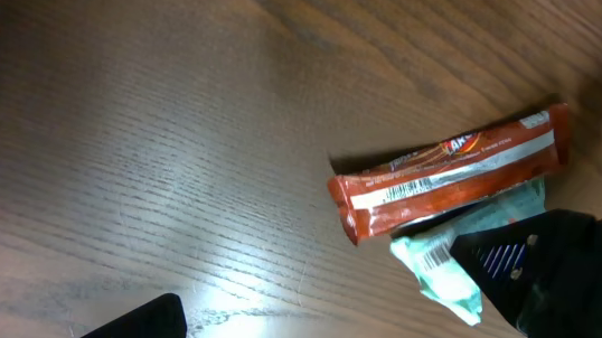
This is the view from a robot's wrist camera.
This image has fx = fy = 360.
Question: Quick question, how long is the orange-red bar wrapper @ (476, 165)?
Answer: About 17.2 cm

Question: gripper aperture needed for the orange-red bar wrapper @ (476, 165)?
Answer: About 4.5 cm

